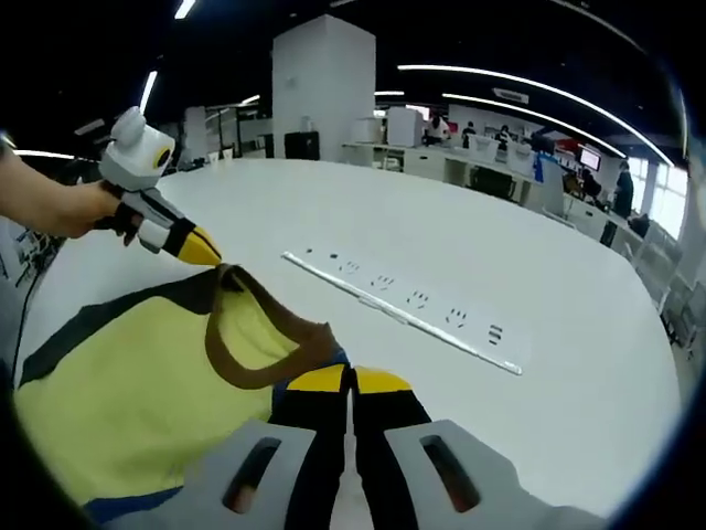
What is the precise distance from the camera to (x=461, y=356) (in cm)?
16.1

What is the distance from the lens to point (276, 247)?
1.001 feet

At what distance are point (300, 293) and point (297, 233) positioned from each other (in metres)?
0.138

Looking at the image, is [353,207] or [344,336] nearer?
[344,336]

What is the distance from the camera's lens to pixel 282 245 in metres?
0.310

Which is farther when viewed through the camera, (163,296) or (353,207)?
(353,207)

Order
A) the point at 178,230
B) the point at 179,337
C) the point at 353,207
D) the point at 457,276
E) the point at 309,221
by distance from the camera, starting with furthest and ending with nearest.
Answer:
the point at 353,207, the point at 309,221, the point at 457,276, the point at 178,230, the point at 179,337

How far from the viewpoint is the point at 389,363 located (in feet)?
0.525

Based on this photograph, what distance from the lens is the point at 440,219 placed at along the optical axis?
0.402 meters

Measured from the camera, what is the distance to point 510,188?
7.334 feet

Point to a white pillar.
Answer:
[325, 95]

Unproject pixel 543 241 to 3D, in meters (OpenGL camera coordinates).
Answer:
(0.391, 0.047, -0.351)

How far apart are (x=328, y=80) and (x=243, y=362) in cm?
298.5

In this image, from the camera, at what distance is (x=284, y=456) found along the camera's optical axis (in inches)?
1.98

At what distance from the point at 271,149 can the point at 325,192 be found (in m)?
3.241

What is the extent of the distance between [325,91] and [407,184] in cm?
241.7

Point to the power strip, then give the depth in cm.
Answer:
(407, 304), 21.4 cm

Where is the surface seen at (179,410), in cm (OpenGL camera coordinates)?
(-11.4, -9.8, -10.2)

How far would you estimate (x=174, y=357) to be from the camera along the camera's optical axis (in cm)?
13.8
